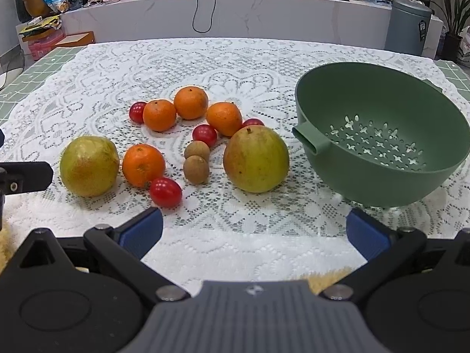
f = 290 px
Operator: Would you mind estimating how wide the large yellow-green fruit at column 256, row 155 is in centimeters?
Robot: 6.1 centimetres.
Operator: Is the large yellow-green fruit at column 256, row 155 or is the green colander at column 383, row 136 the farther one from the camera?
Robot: The green colander.
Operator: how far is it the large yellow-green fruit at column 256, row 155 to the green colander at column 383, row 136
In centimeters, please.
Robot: 20.5 centimetres.
